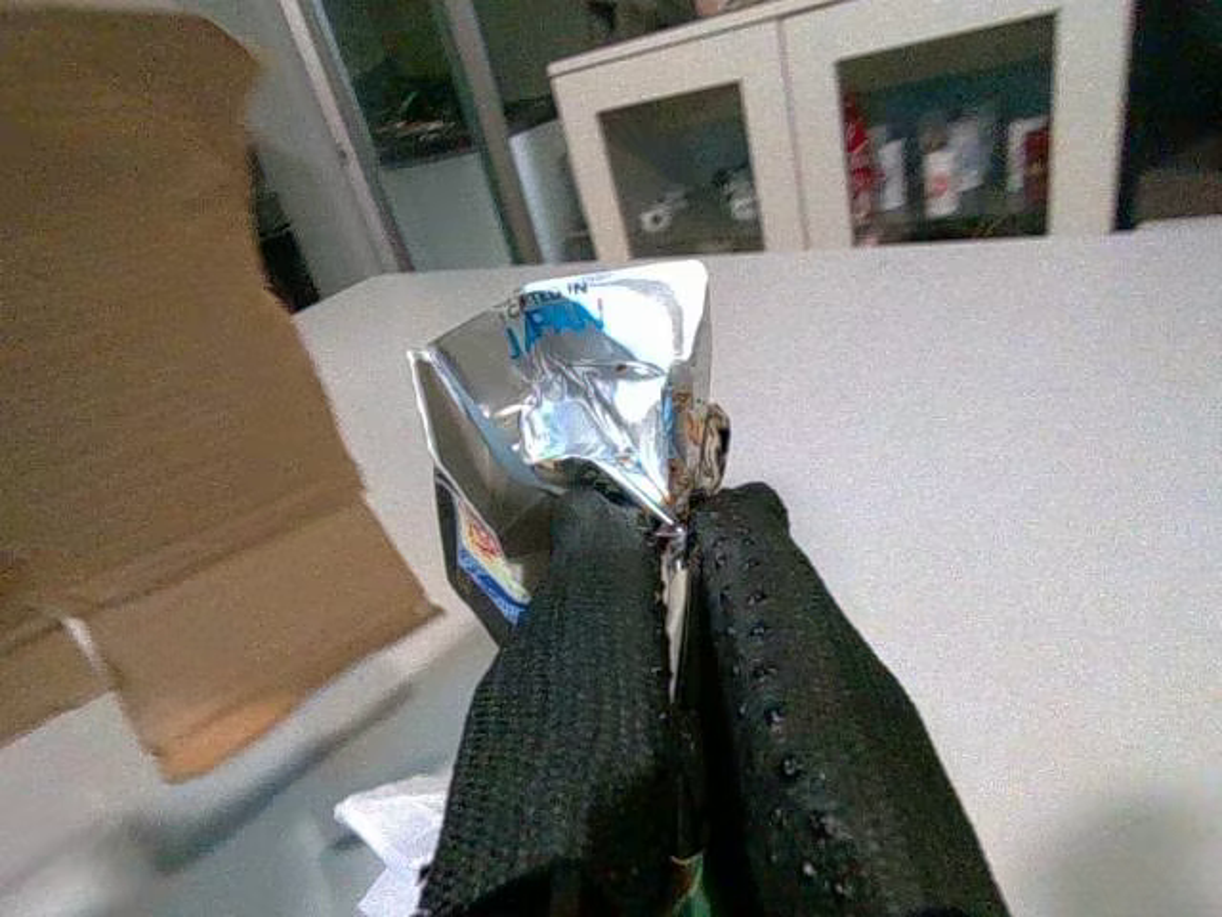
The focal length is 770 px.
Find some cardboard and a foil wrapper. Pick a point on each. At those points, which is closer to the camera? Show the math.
Cardboard: pixel (184, 511), depth ≈ 24.3 cm
Foil wrapper: pixel (575, 383), depth ≈ 10.9 cm
Comparison: 10.9 < 24.3
Closer: foil wrapper
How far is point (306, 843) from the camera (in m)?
0.239
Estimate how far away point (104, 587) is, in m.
0.235
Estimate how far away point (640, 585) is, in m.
0.073
